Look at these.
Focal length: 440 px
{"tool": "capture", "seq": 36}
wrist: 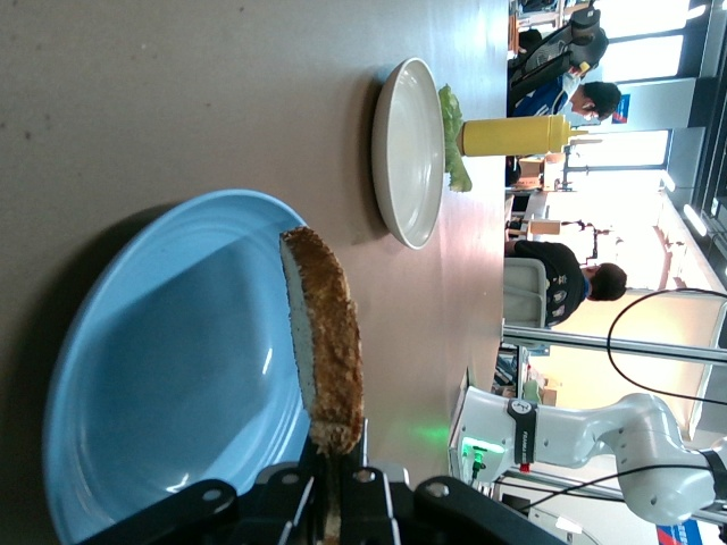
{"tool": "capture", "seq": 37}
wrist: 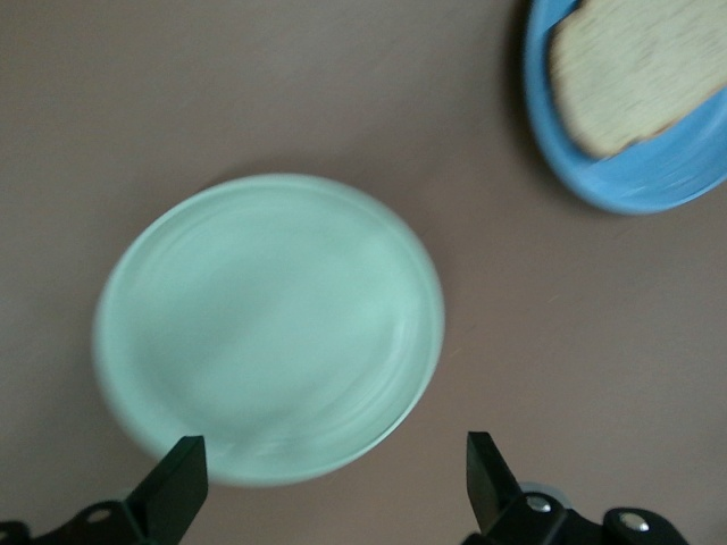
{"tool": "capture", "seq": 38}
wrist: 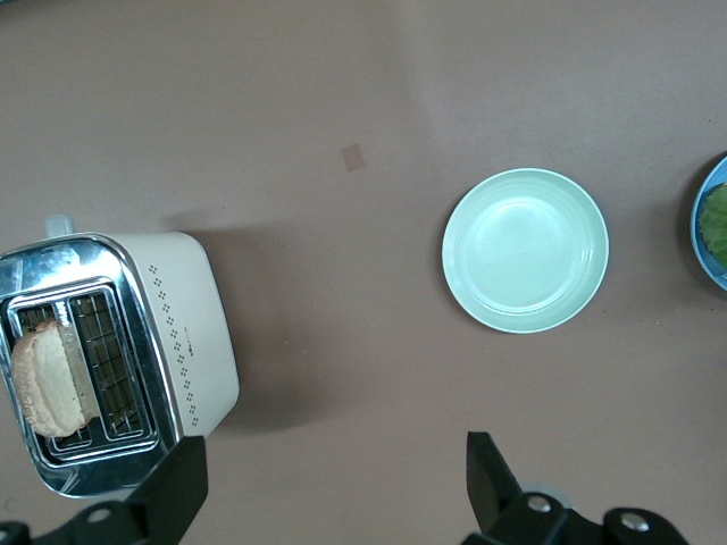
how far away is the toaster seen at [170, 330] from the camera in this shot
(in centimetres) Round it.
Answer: 43 cm
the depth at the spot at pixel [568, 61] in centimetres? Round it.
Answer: 53 cm
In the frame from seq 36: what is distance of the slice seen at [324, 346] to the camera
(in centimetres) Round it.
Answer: 13 cm
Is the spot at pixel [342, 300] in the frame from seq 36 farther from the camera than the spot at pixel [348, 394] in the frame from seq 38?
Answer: no
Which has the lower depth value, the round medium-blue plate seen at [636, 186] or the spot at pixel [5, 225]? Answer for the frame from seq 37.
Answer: the spot at pixel [5, 225]
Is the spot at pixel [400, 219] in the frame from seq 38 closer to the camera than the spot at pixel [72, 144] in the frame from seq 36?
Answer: no
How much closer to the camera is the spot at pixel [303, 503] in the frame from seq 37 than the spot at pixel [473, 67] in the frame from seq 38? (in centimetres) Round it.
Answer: 19 cm
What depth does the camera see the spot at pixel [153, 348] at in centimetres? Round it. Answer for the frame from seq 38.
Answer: 40 cm
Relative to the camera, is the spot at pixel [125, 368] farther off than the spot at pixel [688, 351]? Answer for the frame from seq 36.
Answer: no
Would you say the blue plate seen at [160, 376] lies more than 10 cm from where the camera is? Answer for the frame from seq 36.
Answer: yes
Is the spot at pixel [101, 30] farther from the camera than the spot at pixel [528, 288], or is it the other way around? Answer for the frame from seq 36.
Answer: the spot at pixel [528, 288]
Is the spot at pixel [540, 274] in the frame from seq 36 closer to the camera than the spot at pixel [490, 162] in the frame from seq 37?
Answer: no
